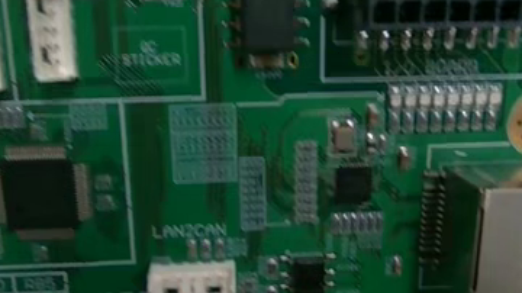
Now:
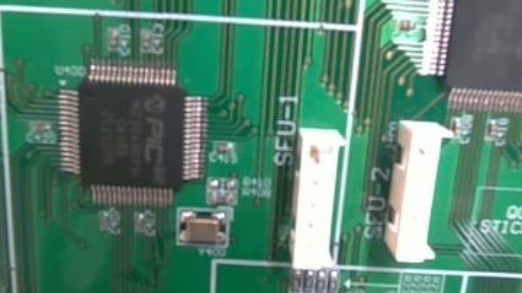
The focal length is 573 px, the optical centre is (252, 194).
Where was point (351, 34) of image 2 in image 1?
out of view
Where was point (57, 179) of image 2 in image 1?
out of view
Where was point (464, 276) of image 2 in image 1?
[119, 103]
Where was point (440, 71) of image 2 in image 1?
out of view
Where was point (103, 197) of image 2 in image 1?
out of view
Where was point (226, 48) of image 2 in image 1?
out of view
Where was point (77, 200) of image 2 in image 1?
out of view
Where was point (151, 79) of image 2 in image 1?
out of view
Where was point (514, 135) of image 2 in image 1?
out of view
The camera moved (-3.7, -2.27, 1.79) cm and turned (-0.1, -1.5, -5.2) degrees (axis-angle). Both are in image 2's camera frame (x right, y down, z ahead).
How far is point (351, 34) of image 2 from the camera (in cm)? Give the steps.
Same point in image 1: out of view, so can't triangulate
Depth: about 5.3 cm
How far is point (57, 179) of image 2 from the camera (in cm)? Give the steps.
Same point in image 1: out of view, so can't triangulate
Depth: about 5.7 cm
